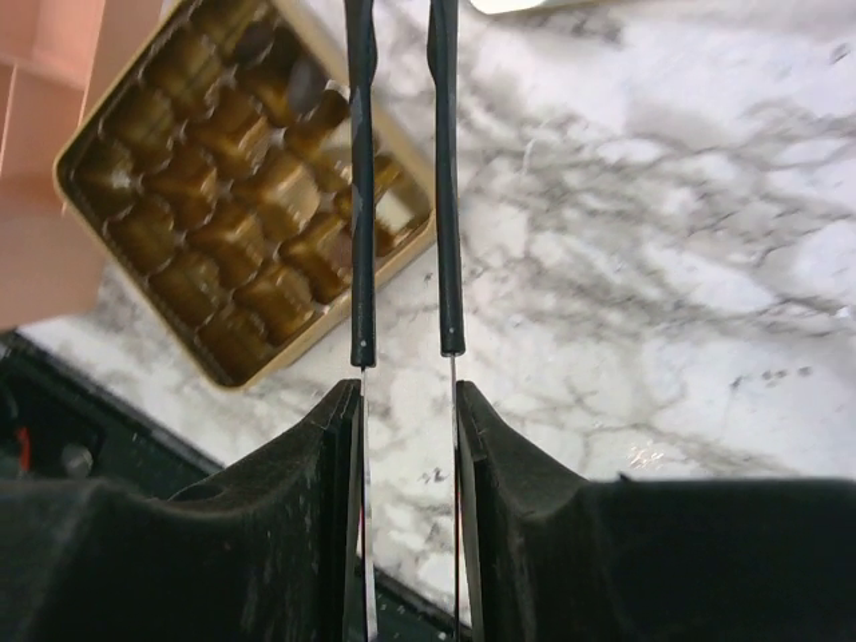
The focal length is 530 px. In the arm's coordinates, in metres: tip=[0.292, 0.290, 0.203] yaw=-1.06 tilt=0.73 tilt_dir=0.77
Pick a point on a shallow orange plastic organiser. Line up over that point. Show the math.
Shallow orange plastic organiser: pixel (206, 173)
Spot straight below the gripper: (492, 306)
Error right in the picture ≈ -0.175 m
Error up in the picture ≈ 0.086 m
Picture right, in the arm's axes = (cos(yaw), sin(yaw)) = (cos(-1.06), sin(-1.06)) = (0.489, -0.872)
Picture up, in the arm's axes = (-sin(yaw), cos(yaw)) = (0.872, 0.489)
Move = error right × picture right + error up × picture up = -0.175 × (0.489, -0.872) + 0.086 × (0.872, 0.489) = (-0.011, 0.195) m
Target = tip + move = (0.292, 0.290) + (-0.011, 0.195) = (0.281, 0.485) m
Length of the move = √((-0.011)² + 0.195²) = 0.195 m
Lined up before the move (within 0.02 m)? 0.195 ≥ 0.02, so no
